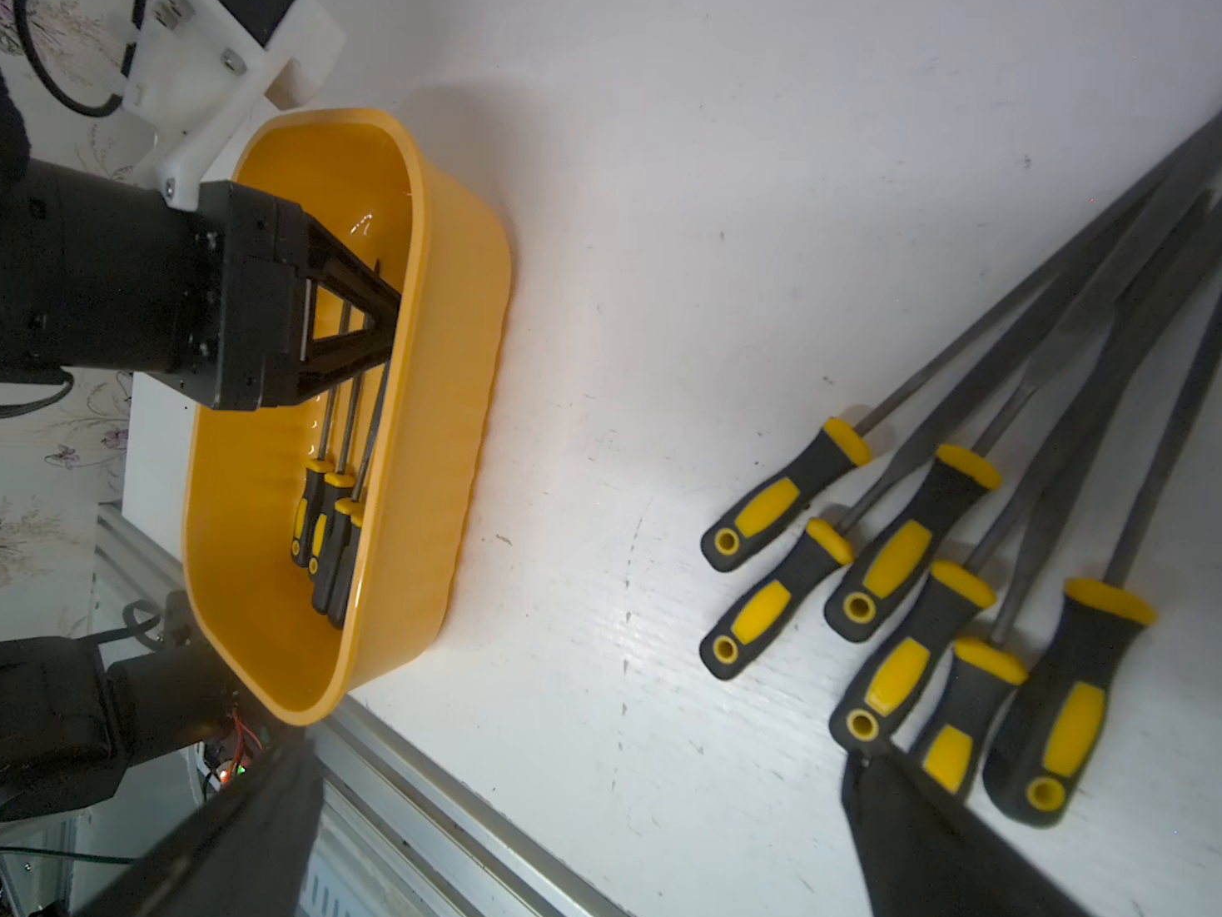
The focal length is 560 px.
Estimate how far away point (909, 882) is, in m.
0.081
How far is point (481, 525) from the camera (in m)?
0.272
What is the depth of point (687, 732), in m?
0.211
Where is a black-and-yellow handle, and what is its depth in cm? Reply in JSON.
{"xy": [1045, 738], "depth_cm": 14.0}
